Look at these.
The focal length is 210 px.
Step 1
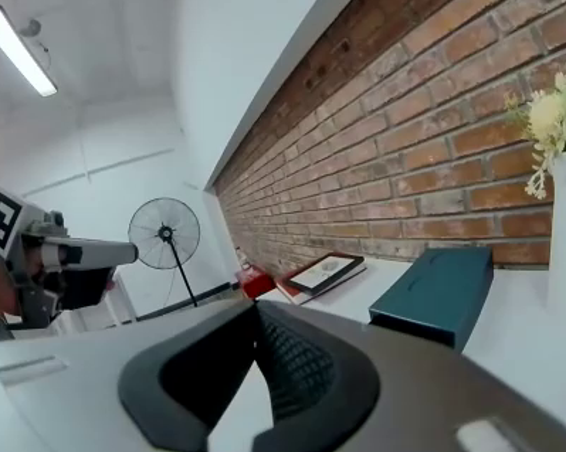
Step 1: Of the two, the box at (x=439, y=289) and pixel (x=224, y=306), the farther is the box at (x=439, y=289).
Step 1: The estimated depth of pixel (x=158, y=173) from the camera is 2.554m.
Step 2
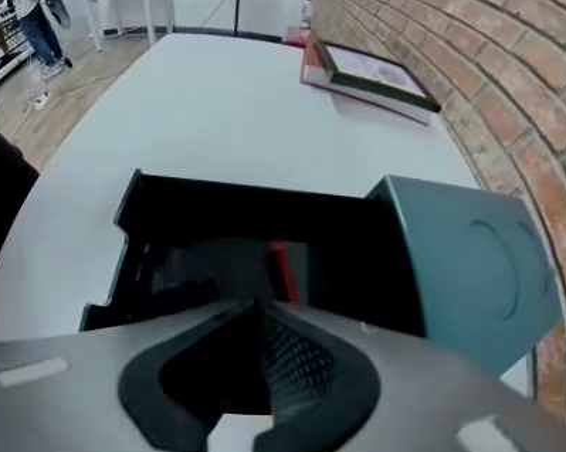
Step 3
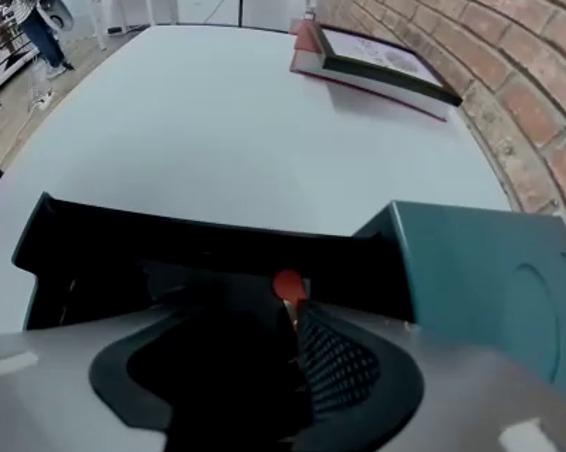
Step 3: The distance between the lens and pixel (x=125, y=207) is 0.133m.
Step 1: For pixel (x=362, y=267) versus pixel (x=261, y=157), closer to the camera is pixel (x=362, y=267).
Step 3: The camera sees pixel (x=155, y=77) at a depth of 0.199m.
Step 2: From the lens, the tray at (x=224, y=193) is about 0.141m away.
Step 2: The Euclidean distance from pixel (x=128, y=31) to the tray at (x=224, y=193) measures 3.377m.
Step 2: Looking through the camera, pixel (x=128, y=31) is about 1.602m away.
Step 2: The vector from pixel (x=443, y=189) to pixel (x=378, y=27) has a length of 0.809m.
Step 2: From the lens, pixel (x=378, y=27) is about 0.549m away.
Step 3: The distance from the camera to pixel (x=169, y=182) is 0.148m.
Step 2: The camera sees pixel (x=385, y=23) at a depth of 0.508m.
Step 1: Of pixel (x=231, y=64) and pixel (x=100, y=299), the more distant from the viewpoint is pixel (x=231, y=64).
